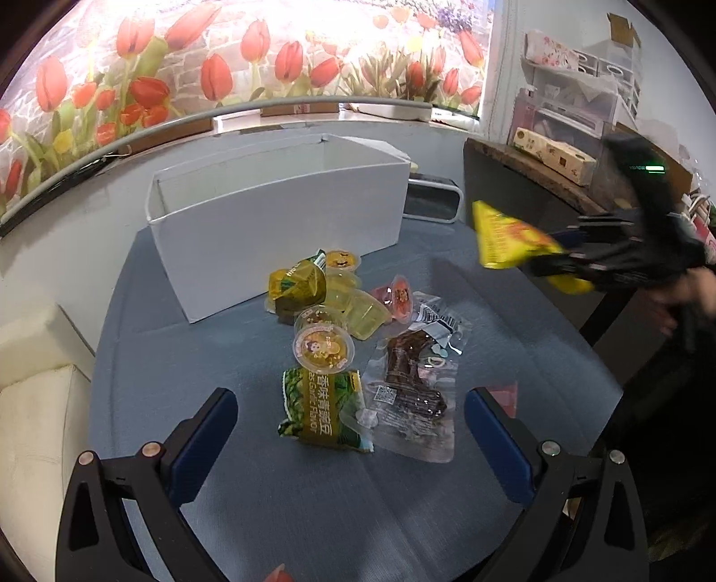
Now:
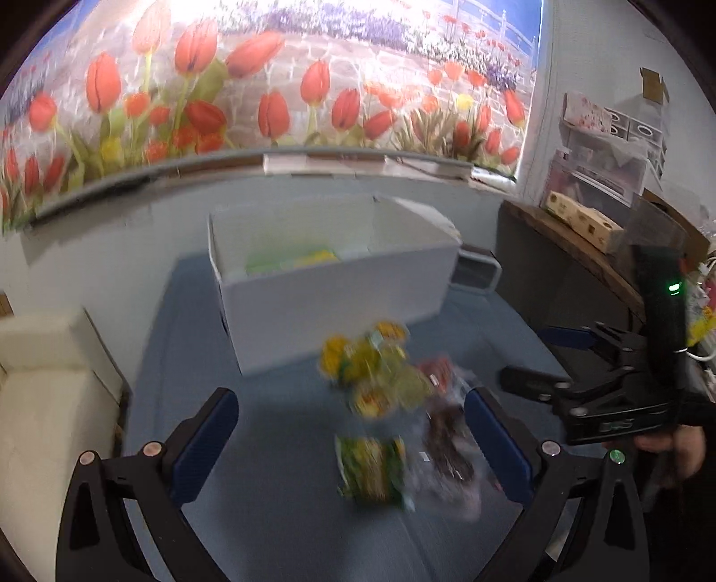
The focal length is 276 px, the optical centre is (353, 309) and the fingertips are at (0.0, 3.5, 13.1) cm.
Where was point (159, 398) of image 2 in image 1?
[115, 358]
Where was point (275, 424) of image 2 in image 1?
[221, 367]
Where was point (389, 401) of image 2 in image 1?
[339, 330]
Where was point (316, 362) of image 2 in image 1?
[263, 300]
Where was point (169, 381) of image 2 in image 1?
[124, 342]
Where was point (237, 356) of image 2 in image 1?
[181, 302]
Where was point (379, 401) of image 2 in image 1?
[326, 329]
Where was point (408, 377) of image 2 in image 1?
[360, 302]
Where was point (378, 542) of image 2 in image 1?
[338, 491]
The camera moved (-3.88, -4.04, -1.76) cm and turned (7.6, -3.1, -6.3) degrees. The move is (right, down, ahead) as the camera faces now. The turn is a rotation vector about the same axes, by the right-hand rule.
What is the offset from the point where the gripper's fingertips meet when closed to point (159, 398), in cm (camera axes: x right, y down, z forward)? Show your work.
Match in image 1: (115, 358)
Lens distortion: too large to triangulate
Depth by eye ≈ 23.2 cm
Right of the camera ≈ -21.0 cm
Down from the camera ≈ 9.6 cm
Offset = (right, down, depth) - fingertips = (-21.0, 9.6, 23.2) - (0.0, 3.5, 13.1) = (-21.0, 6.1, 10.1) cm
If I closed now, would that point be between the fingertips? no
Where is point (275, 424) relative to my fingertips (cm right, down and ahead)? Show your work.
Match in image 1: (221, 367)
Lens distortion: too large to triangulate
Depth by eye ≈ 23.9 cm
Right of the camera ≈ -7.4 cm
Down from the camera ≈ 10.9 cm
Offset = (right, down, depth) - fingertips = (-7.4, 10.9, 23.9) - (0.0, 3.5, 13.1) = (-7.4, 7.4, 10.8) cm
If I closed now, would that point be between the fingertips? no
